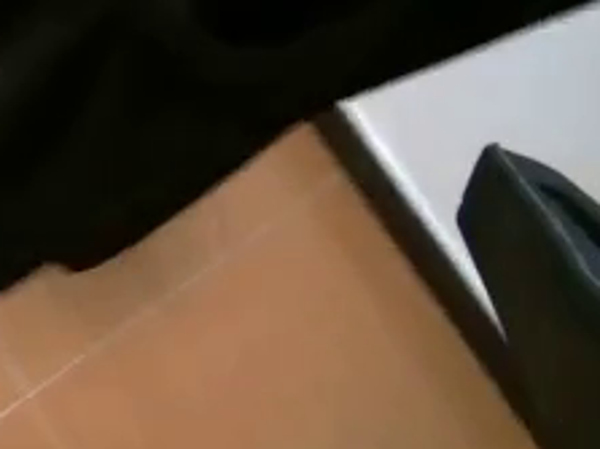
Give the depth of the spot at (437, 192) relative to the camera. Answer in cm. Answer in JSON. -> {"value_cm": 174.3}
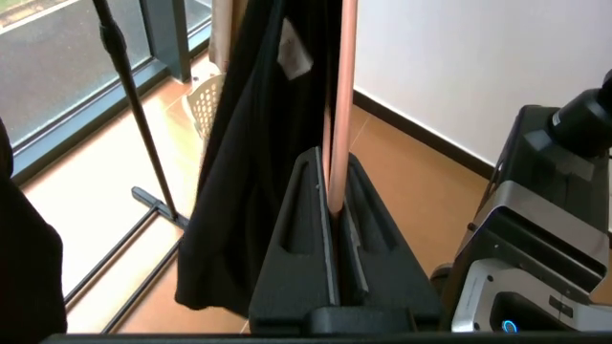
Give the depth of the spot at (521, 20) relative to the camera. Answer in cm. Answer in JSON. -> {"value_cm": 113.4}
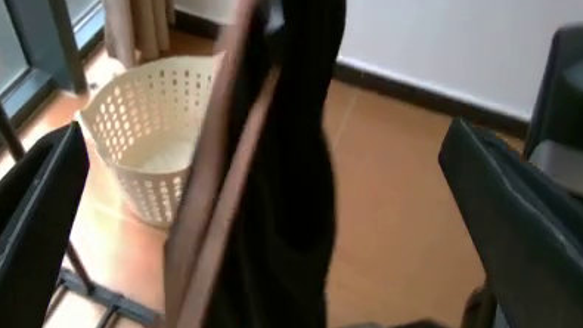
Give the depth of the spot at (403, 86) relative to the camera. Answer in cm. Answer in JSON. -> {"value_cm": 173.5}
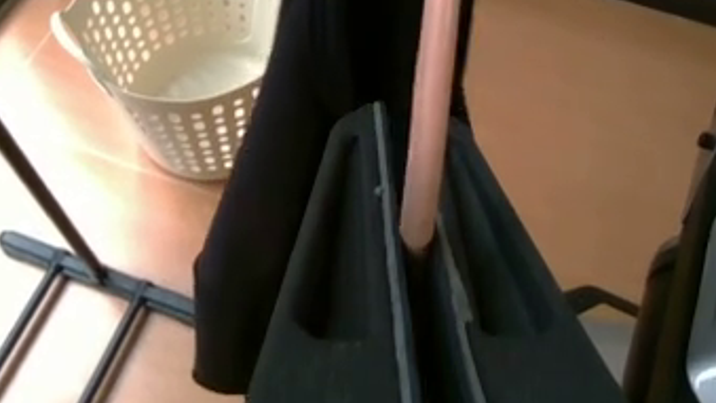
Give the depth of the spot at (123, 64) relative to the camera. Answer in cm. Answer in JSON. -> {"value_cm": 128.6}
